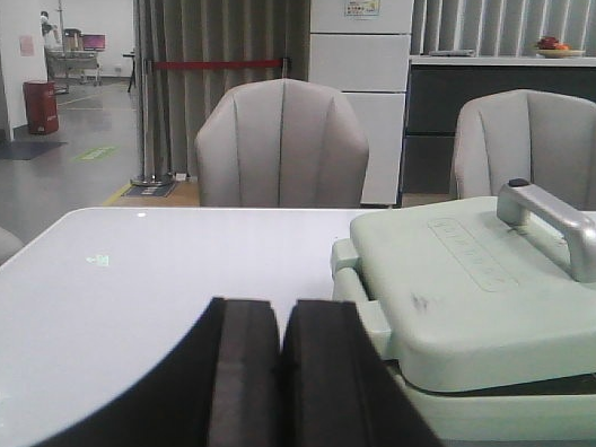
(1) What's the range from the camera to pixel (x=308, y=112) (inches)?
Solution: About 63.6 inches.
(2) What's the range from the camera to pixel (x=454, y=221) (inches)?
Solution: About 20.1 inches.
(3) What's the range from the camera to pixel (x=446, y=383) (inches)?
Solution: About 13.8 inches.
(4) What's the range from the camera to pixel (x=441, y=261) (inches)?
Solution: About 17.4 inches.
